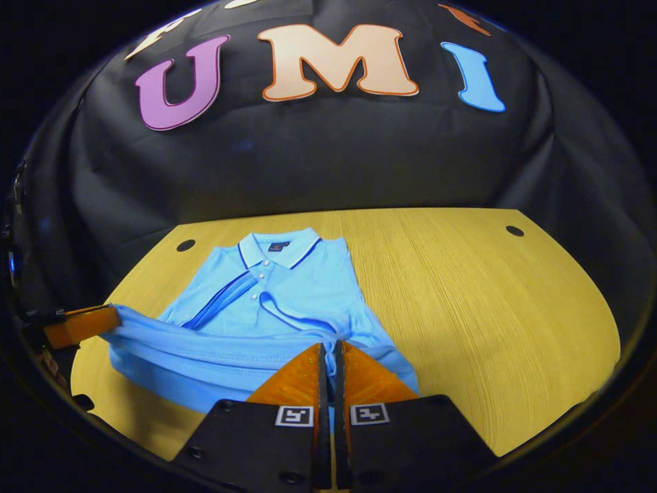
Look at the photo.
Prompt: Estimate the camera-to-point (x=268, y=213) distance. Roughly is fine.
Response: Roughly 57 cm.

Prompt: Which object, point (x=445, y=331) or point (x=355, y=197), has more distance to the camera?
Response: I'd go with point (x=355, y=197).

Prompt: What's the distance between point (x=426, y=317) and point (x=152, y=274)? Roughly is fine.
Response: Just about 52 cm.

